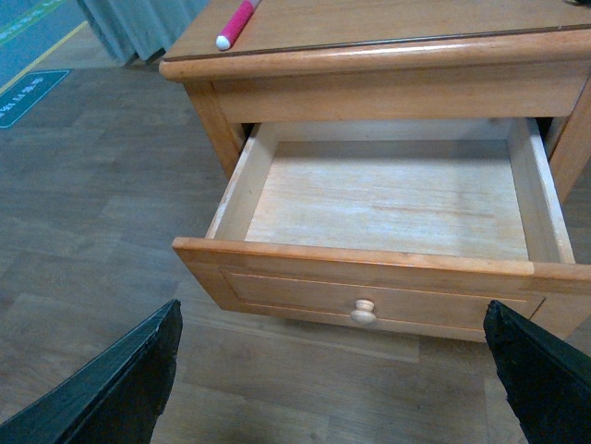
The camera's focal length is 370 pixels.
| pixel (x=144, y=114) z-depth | 1329 mm. |
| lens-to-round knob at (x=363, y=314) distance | 348 mm. |
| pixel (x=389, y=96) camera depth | 390 mm. |
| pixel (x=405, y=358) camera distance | 636 mm. |
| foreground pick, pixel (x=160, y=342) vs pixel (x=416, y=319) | Pixel (x=160, y=342). |
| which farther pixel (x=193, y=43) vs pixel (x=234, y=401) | Pixel (x=234, y=401). |
